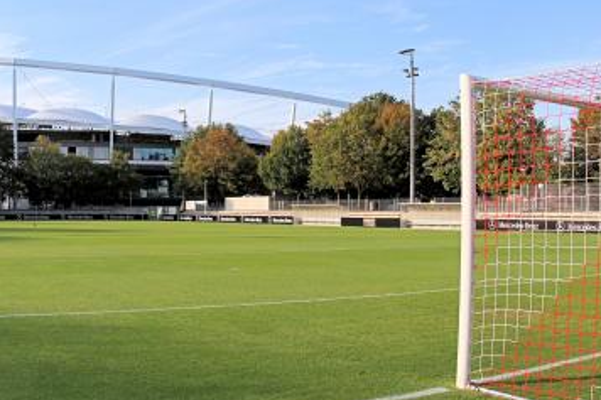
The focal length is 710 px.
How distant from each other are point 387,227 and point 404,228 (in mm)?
2578

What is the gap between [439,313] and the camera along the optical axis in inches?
414

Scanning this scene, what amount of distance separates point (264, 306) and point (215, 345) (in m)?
3.08

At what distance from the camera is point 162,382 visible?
6.23 m

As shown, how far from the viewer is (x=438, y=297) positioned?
40.1ft

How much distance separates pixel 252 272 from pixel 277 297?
4550mm

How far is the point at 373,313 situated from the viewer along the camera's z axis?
1042 centimetres

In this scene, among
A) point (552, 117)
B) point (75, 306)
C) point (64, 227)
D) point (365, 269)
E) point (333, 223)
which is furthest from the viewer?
point (333, 223)

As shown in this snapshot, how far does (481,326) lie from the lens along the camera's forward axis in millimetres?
9224

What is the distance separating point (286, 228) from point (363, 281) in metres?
36.4

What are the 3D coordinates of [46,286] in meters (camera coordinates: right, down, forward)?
(-4.92, 1.67, 13.44)

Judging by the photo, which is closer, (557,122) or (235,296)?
(557,122)

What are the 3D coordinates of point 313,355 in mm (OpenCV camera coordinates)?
(131, 1643, 7503)

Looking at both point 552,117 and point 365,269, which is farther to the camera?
point 365,269

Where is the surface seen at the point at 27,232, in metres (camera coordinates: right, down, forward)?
(-15.75, 1.85, 40.09)

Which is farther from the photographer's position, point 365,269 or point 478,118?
point 365,269

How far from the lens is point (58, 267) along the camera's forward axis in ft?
56.9

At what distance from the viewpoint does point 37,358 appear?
711 cm

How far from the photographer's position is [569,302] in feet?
38.7

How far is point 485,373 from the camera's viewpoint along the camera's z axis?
6826 mm

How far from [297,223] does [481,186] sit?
56780 mm

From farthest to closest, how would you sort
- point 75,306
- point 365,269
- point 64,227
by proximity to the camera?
point 64,227 → point 365,269 → point 75,306

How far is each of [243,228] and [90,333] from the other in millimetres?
41872
